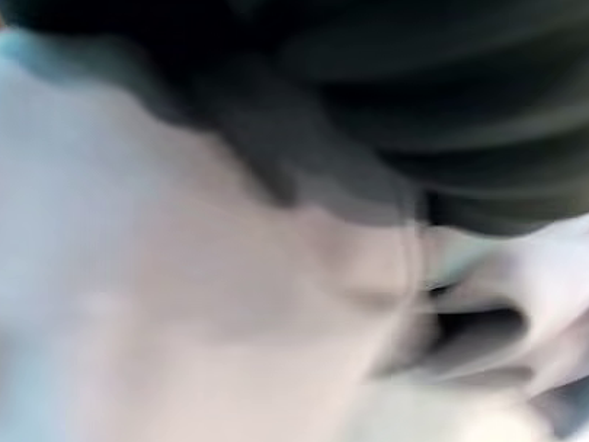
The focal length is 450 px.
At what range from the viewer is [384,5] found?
6.3 cm

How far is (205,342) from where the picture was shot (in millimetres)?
86

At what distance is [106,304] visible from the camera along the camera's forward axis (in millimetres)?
77

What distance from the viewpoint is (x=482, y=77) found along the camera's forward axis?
67 mm

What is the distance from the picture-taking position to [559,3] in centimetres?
5.8

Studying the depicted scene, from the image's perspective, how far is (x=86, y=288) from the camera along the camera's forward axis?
0.08 metres

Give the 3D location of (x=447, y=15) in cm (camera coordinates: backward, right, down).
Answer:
(-6.1, 1.8, -2.4)

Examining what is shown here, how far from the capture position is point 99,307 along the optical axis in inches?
3.00

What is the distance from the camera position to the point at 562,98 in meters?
0.07

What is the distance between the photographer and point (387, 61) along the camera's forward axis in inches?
2.64
